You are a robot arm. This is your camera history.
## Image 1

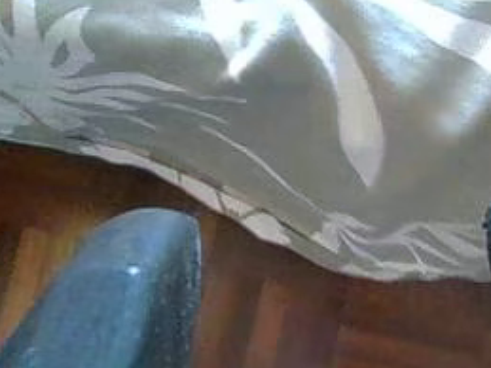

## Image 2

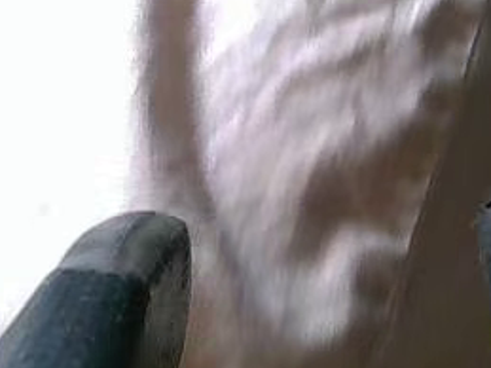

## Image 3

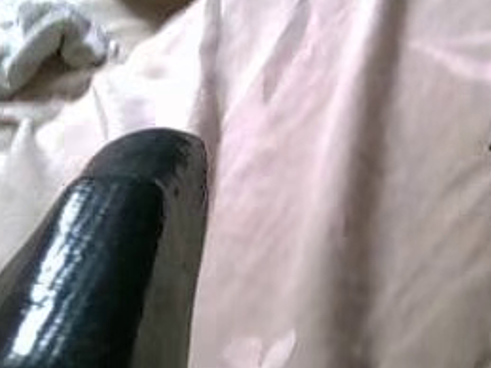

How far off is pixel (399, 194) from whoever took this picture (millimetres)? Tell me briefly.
304 millimetres from the camera.
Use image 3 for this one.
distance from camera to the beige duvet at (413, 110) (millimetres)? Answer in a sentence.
The depth is 356 millimetres.
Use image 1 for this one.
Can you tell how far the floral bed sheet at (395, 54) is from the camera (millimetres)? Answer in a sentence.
I'd estimate 297 millimetres.
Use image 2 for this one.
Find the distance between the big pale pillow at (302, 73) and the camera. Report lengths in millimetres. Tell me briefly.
Estimated at 163 millimetres.
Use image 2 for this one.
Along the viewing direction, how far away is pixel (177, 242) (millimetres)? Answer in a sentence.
Its depth is about 95 millimetres.
